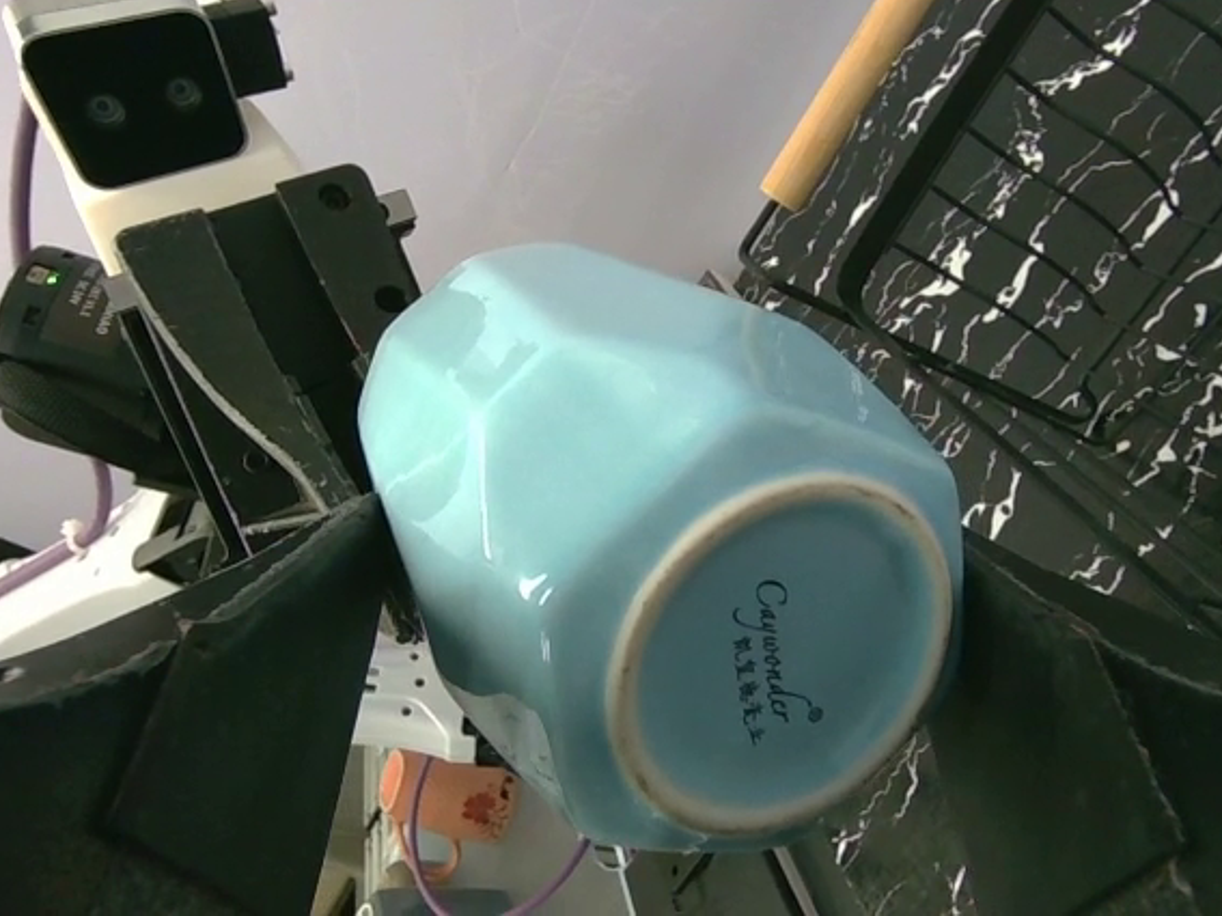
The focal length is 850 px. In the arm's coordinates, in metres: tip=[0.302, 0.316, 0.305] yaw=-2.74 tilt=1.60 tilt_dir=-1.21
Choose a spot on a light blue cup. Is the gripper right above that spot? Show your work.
Light blue cup: pixel (677, 537)
Going straight down, the gripper lands at: (640, 517)
Offset right in the picture ≈ 0.041 m
Offset up in the picture ≈ -0.036 m
Picture right, in the arm's axes = (cos(yaw), sin(yaw)) = (cos(-2.74), sin(-2.74)) = (-0.920, -0.391)
Picture up, in the arm's axes = (-sin(yaw), cos(yaw)) = (0.391, -0.920)
Move = offset right · picture right + offset up · picture up = 0.041 · (-0.920, -0.391) + (-0.036) · (0.391, -0.920) = (-0.052, 0.017) m
New position = tip + move = (0.302, 0.316) + (-0.052, 0.017) = (0.250, 0.333) m
Distance to move = √((-0.052)² + 0.017²) = 0.055 m
Lined up (within 0.02 m)? 0.055 ≥ 0.02, so no
